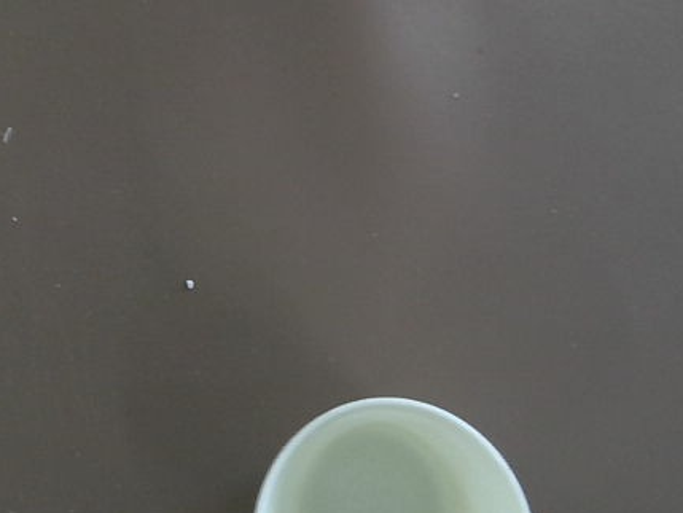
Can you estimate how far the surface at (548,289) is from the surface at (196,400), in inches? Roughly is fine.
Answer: 6
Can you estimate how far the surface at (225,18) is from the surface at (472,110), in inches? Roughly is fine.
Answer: 5
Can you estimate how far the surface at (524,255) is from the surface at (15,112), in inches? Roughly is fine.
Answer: 9
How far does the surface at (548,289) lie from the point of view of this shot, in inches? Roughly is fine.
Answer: 12
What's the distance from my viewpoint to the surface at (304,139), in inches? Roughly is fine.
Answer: 12
